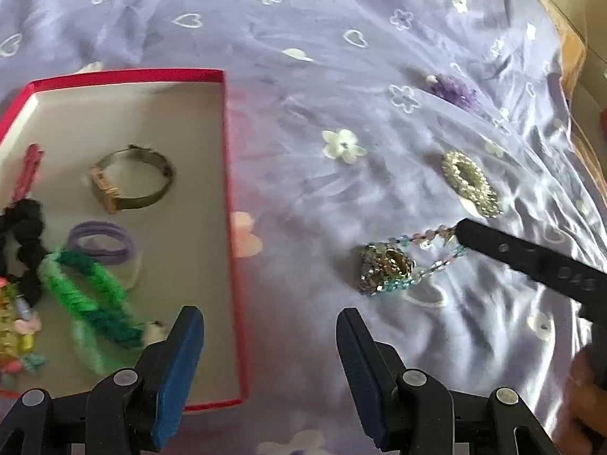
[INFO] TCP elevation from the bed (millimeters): 54
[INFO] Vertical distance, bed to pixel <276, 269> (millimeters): 0
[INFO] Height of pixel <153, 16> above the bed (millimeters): 38
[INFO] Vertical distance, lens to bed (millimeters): 179
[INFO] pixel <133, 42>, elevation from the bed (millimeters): 20
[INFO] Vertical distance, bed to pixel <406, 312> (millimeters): 0
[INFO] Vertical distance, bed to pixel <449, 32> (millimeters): 71
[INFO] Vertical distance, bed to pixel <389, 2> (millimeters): 83
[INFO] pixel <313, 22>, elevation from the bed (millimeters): 31
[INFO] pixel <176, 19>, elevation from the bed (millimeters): 35
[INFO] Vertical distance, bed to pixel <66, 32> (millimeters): 37
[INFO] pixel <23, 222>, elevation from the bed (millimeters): 16
